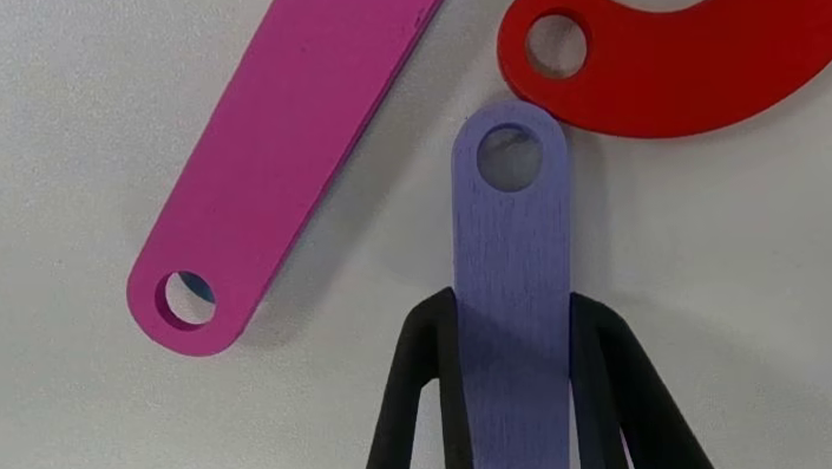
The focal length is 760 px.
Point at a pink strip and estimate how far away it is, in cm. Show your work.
Position in the image: (303, 132)
Edges: (228, 81), (349, 154)
Size in the image = √((349 - 228)² + (154 - 81)²) = 141 px
Actual size ≈ 2.0 cm
Depth = focal length × actual size / size in the image = 760 × 2.0 / 141 = 10.8 cm
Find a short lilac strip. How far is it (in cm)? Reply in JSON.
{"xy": [512, 225], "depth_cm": 11.6}
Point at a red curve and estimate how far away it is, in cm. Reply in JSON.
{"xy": [715, 41], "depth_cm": 11.1}
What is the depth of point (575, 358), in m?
0.112
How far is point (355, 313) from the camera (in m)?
0.133
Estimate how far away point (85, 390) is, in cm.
13.9
